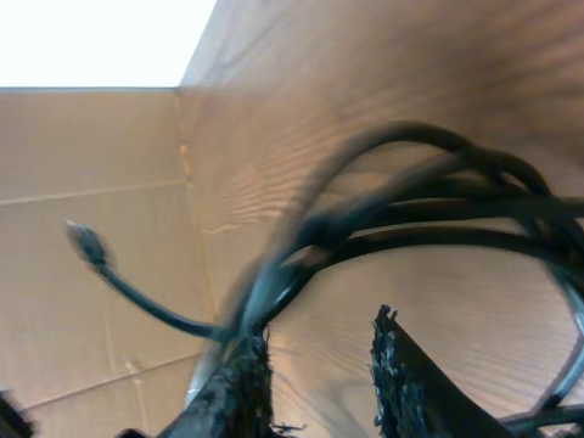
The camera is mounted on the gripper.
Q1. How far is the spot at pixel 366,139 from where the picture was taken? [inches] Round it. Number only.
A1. 13

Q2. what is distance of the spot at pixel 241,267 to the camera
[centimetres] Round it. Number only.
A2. 68

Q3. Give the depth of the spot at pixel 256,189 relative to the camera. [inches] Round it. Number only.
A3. 22

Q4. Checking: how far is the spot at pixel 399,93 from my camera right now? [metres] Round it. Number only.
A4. 0.29

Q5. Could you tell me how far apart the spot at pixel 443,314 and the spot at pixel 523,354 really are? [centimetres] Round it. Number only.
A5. 6

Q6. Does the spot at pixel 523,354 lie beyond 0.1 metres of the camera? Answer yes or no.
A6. yes

